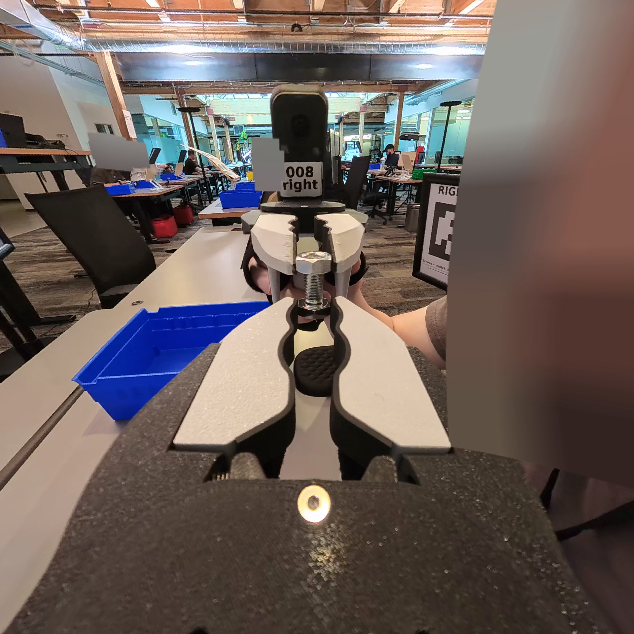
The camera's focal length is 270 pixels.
Guess how far point 118,426 is from the lens. [m]
Answer:
Its depth is about 0.43 meters.
Guess how far point 192,257 is from the lens. [m]
Answer:
Its depth is about 1.28 meters.
Guess how far the desk at 206,261 is from the lens. [m]
Answer:
Its depth is about 1.23 meters.
Guess how far point 361,270 is from the lens. [m]
Answer:
Its depth is about 0.21 meters.
Guess how far the blue bin at 151,356 is from the lens. [m]
Answer:
Its depth is about 0.55 meters.
Guess how far the shiny metal bolt at 312,274 is from the lens. [m]
Answer:
Its depth is about 0.13 meters.
Is point 83,227 less than 2 meters out from the lens?
Answer:
yes
